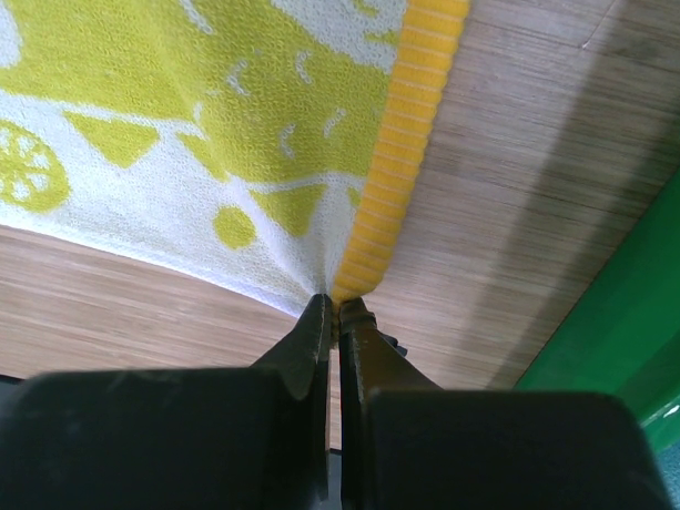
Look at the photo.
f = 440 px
point (615, 255) range from camera = 13 cm
3D dist point (361, 363) to point (207, 173) = 8 cm
point (361, 363) depth (from camera) = 9 cm
closer to camera (point (278, 148) vs point (236, 12)) = point (236, 12)
